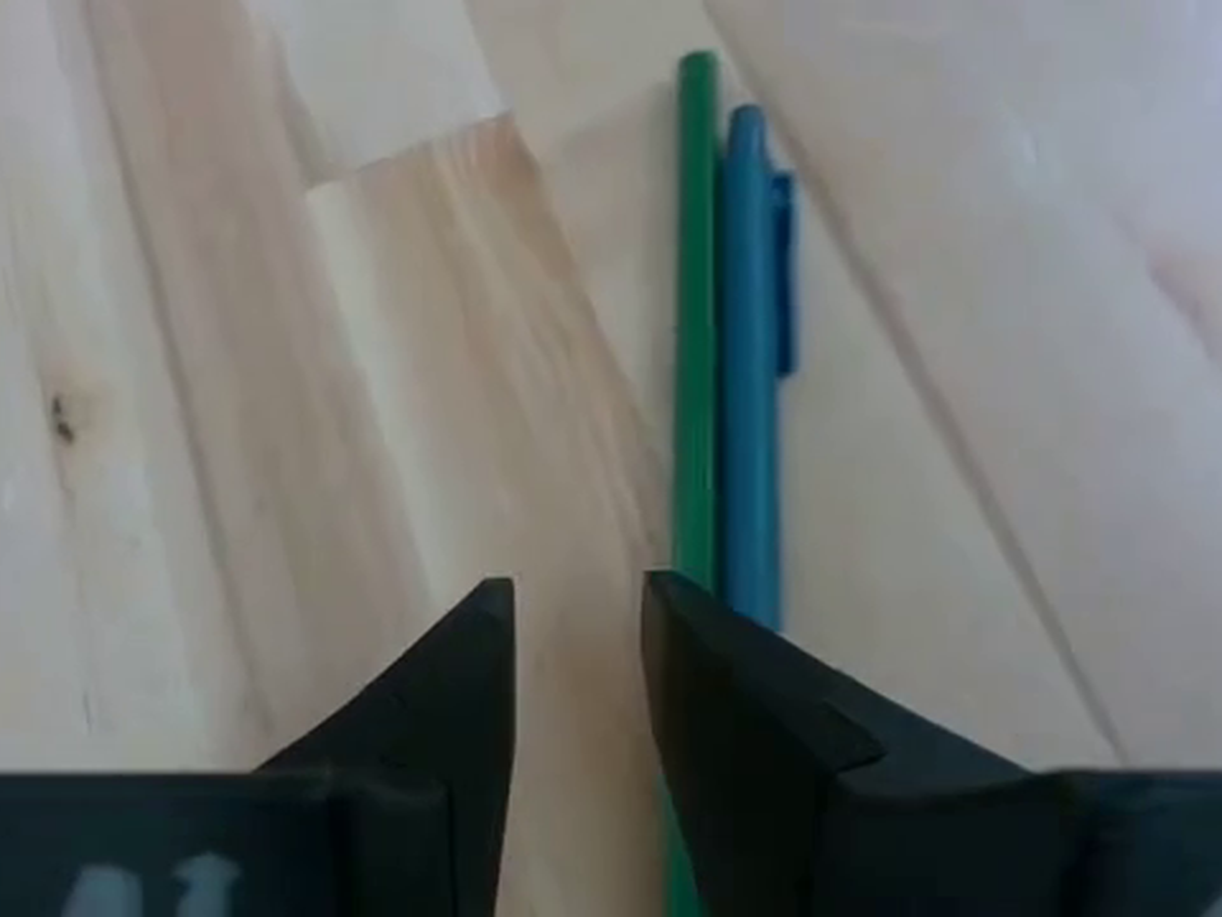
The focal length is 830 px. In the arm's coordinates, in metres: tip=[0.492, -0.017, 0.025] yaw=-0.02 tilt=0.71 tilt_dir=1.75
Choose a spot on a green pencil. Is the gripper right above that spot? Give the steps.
Green pencil: at (696, 548)
Spot straight below the gripper: (586, 637)
Offset right in the picture ≈ 0.019 m
Offset up in the picture ≈ 0.012 m
Picture right, in the arm's axes = (cos(yaw), sin(yaw)) = (cos(-0.02), sin(-0.02)) = (1.000, -0.020)
Picture up, in the arm's axes = (-sin(yaw), cos(yaw)) = (0.020, 1.000)
Move = offset right * picture right + offset up * picture up = 0.019 * (1.000, -0.020) + 0.012 * (0.020, 1.000) = (0.019, 0.012) m
New position = tip + move = (0.492, -0.017) + (0.019, 0.012) = (0.511, -0.005) m
Length of the move = sqrt(0.019^2 + 0.012^2) = 0.022 m
Lined up (within 0.02 m)? 0.022 >= 0.02, so no
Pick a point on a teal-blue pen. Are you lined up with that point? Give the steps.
Teal-blue pen: at (757, 192)
Spot straight below the gripper: (586, 637)
Offset right in the picture ≈ 0.034 m
Offset up in the picture ≈ 0.074 m
Picture right, in the arm's axes = (cos(yaw), sin(yaw)) = (cos(-0.02), sin(-0.02)) = (1.000, -0.020)
Picture up, in the arm's axes = (-sin(yaw), cos(yaw)) = (0.020, 1.000)
Move = offset right * picture right + offset up * picture up = 0.034 * (1.000, -0.020) + 0.074 * (0.020, 1.000) = (0.035, 0.073) m
New position = tip + move = (0.492, -0.017) + (0.035, 0.073) = (0.527, 0.056) m
Length of the move = sqrt(0.035^2 + 0.073^2) = 0.081 m
Lined up (within 0.02 m)? 0.081 >= 0.02, so no
